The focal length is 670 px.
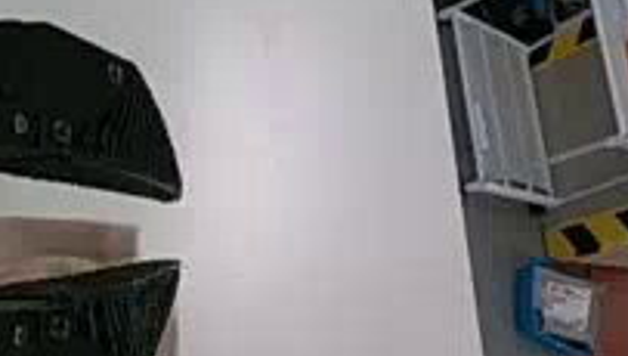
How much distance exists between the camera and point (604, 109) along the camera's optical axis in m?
1.929

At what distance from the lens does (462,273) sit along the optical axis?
16.80 inches

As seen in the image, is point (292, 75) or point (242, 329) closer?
point (242, 329)

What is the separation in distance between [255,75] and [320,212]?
0.082m

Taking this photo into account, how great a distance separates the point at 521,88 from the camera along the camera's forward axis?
6.926 ft

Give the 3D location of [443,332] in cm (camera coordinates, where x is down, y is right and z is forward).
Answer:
(9.5, 8.0, 39.9)

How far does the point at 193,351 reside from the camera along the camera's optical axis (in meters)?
0.301

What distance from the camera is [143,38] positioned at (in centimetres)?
34.1

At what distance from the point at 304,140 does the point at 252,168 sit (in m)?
0.042

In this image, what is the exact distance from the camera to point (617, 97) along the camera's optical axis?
156.1 centimetres

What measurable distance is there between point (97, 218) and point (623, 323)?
7.765 ft

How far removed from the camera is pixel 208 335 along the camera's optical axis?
308 mm

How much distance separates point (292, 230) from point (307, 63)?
0.347 feet

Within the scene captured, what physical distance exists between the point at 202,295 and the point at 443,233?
179 mm

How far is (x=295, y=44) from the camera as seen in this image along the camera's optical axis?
0.403 metres

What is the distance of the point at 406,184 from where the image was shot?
0.422 metres

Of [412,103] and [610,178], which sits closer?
[412,103]

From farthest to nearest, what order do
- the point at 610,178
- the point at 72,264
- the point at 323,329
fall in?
1. the point at 610,178
2. the point at 323,329
3. the point at 72,264

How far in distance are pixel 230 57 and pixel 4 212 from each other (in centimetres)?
14.3

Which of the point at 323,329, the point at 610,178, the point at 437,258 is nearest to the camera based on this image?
the point at 323,329

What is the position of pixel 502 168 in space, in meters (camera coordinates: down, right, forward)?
(-0.027, 0.548, 1.896)

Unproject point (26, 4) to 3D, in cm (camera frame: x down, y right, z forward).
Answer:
(-7.3, -12.1, 31.1)
